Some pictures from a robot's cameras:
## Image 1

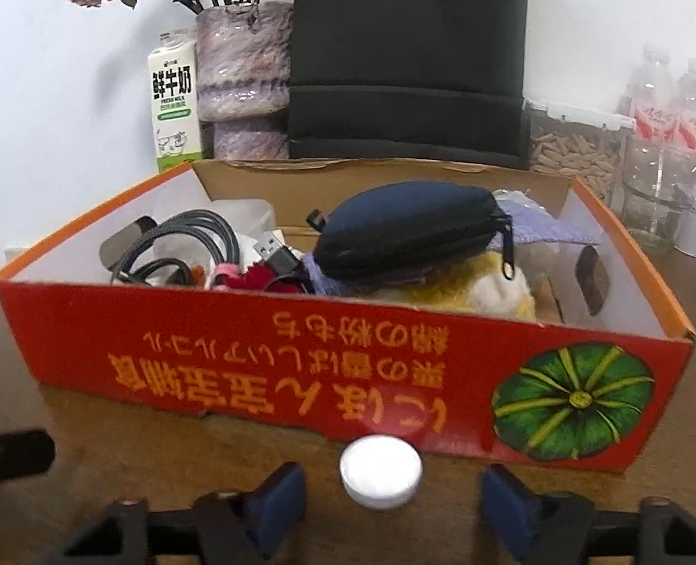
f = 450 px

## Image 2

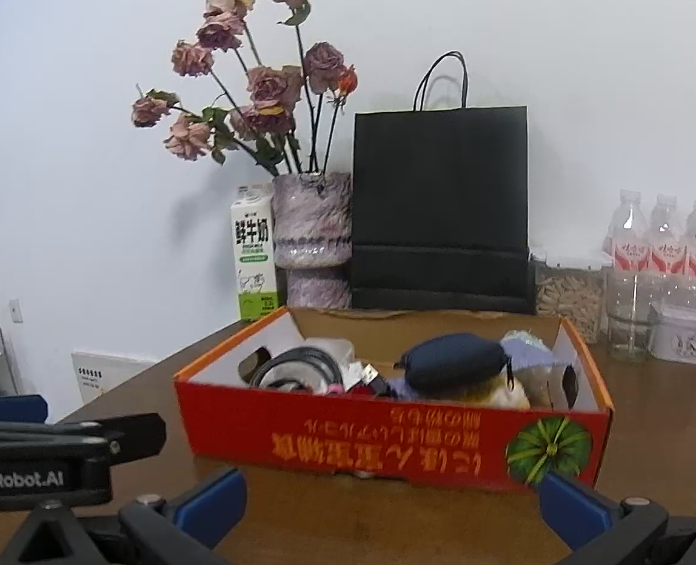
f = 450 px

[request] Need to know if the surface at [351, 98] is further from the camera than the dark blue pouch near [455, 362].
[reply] Yes
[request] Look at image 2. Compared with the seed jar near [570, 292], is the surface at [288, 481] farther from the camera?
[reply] No
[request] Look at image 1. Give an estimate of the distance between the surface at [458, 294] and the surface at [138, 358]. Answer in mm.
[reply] 141 mm
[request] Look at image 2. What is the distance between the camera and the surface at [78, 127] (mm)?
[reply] 1040 mm
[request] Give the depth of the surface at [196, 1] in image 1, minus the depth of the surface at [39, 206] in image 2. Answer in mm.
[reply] -695 mm
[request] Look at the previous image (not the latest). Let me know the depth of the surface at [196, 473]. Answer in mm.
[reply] 168 mm
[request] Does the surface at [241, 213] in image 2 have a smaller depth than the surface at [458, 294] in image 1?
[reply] No
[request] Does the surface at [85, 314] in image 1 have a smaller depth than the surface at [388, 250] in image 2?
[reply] Yes
